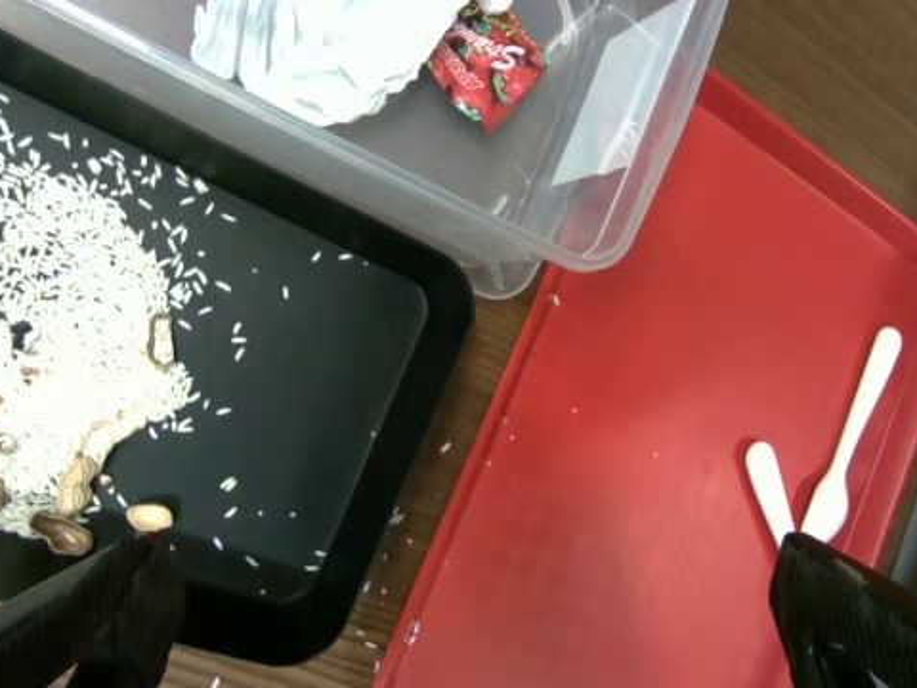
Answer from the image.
Query: What translation, sideways and vertical only, points the jaws at the red tray at (593, 585)?
A: right: 2.6 in, then down: 7.9 in
B: left: 2.6 in, then up: 7.9 in
C: right: 2.6 in, then up: 7.9 in
D: left: 2.6 in, then down: 7.9 in
Result: A: right: 2.6 in, then down: 7.9 in
Query: Would a 3.1 in advance of the TCP along its approach vector fall short of the red tray at (593, 585)?
A: No
B: Yes
Result: B: Yes
Query: Do we move right or left to line up with the white spoon at (830, 499)?
A: right
B: left
Result: A: right
Query: How far to go forward till I'm level with the white spoon at (830, 499)?
A: 18.5 in
B: 36.0 in
C: 9.5 in
D: 4.9 in
Result: C: 9.5 in
